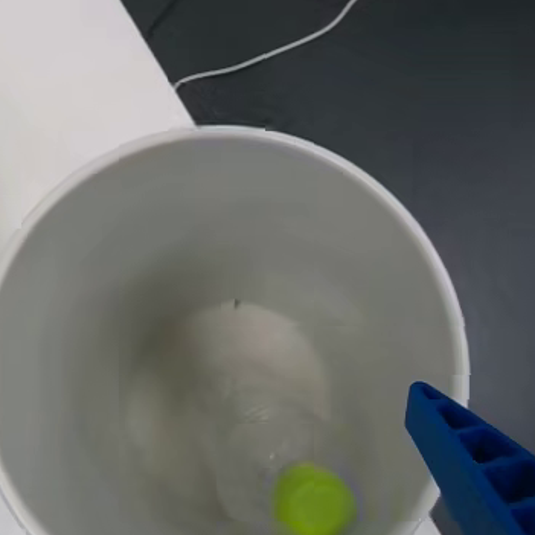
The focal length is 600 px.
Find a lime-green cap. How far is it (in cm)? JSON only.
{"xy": [310, 505], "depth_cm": 24.6}
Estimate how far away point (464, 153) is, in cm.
131.1
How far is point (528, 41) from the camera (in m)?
1.400
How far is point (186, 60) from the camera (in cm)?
149.4
